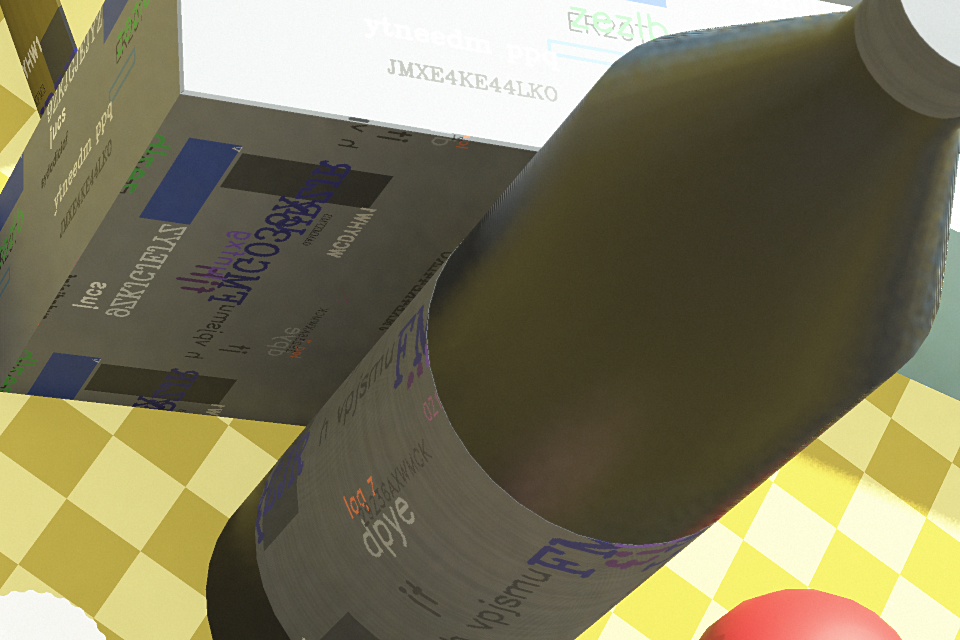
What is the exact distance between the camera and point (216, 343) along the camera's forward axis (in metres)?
0.729

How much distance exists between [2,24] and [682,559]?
10.03 inches

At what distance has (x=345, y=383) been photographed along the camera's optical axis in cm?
67.9

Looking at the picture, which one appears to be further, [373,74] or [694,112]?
[373,74]

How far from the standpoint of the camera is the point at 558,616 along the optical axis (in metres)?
0.652

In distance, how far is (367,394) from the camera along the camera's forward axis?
0.650 metres

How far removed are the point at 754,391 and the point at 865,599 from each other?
29.7 cm

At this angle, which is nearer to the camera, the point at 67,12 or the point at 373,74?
the point at 373,74

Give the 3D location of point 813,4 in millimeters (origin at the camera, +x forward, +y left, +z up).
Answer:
(713, -87, 82)

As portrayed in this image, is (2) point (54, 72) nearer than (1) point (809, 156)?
No

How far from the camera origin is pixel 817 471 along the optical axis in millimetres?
848

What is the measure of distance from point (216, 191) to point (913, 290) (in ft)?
0.610

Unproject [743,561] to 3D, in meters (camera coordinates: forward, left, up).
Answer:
(0.821, -0.079, -0.072)

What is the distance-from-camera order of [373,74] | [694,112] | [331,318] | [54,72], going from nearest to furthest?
[694,112] → [373,74] → [331,318] → [54,72]

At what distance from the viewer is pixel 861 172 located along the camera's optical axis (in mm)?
526

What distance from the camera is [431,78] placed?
0.650m

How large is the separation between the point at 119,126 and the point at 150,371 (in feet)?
0.324

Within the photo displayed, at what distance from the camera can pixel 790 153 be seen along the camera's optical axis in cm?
52.8

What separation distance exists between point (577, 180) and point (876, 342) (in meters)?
0.069

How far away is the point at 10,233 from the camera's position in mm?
753

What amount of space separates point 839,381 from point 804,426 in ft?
0.060

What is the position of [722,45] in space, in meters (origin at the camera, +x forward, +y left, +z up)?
(0.551, -0.049, 0.055)

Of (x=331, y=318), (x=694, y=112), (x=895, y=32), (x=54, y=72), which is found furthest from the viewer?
(x=54, y=72)
